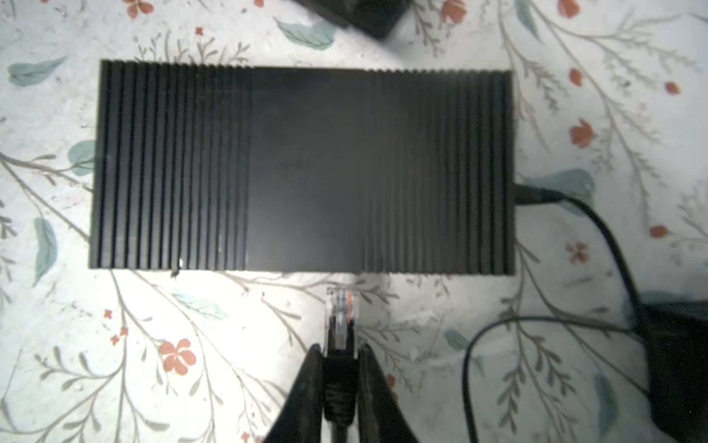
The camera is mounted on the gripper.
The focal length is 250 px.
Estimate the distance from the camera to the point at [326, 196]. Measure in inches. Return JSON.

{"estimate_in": 3.3}

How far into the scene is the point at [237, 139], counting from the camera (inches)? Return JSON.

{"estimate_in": 3.4}

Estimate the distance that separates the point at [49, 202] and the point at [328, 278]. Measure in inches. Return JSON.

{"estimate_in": 4.9}

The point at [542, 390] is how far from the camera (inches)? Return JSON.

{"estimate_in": 4.2}

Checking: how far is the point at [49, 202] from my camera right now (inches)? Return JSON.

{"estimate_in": 4.2}

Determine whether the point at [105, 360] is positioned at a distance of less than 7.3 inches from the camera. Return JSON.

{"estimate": true}

